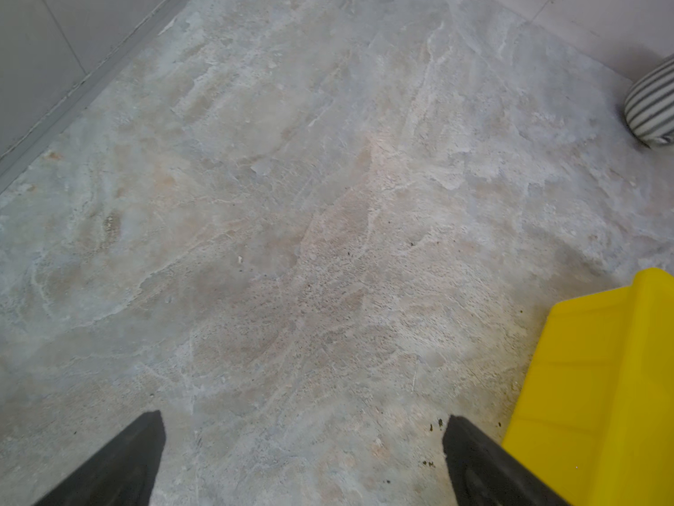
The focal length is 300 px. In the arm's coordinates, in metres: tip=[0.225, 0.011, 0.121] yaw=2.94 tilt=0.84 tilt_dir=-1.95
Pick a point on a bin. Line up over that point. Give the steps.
Bin: at (633, 387)
Where the gripper would land: (279, 384)
Offset right in the image ≈ 0.203 m
Offset up in the image ≈ 0.001 m
Image right, in the arm's axes = (cos(yaw), sin(yaw)) = (cos(2.94), sin(2.94)) = (-0.980, 0.200)
Image up, in the arm's axes = (-sin(yaw), cos(yaw)) = (-0.200, -0.980)
Move = offset right · image right + offset up · image up = 0.203 · (-0.980, 0.200) + 0.001 · (-0.200, -0.980) = (-0.199, 0.040) m
Target = tip + move = (0.225, 0.011) + (-0.199, 0.040) = (0.026, 0.051) m
Distance to move = √((-0.199)² + 0.040²) = 0.203 m
Lined up before the move (within 0.02 m)? 0.203 ≥ 0.02, so no
